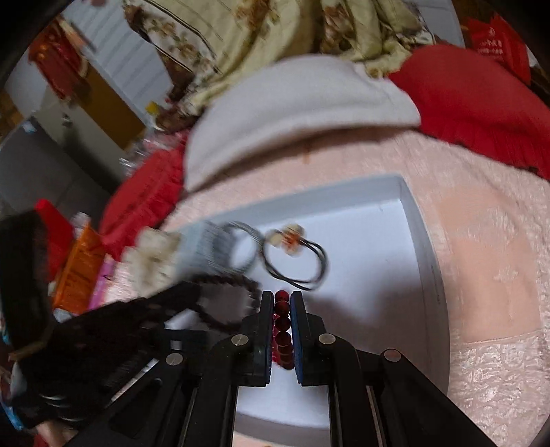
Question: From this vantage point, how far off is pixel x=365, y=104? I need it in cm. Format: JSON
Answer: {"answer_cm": 19.8}

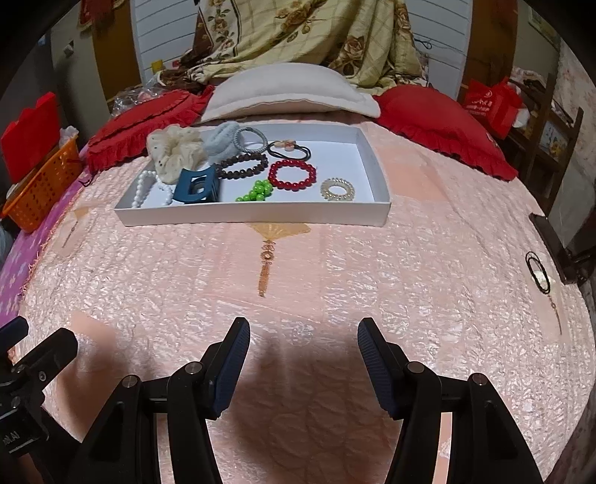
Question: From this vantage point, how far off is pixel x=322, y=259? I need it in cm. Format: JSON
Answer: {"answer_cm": 21.1}

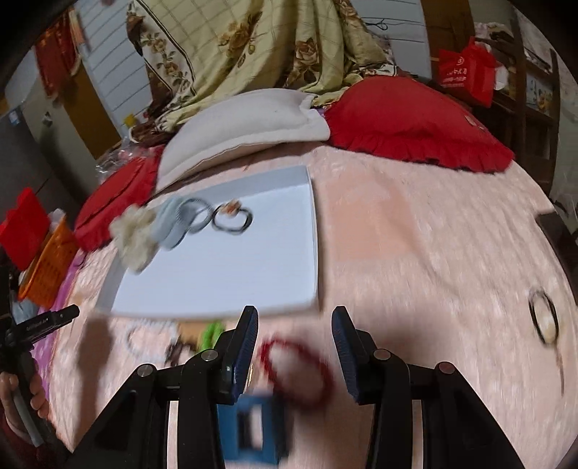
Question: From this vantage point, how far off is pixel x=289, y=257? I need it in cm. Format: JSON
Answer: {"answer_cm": 24.2}

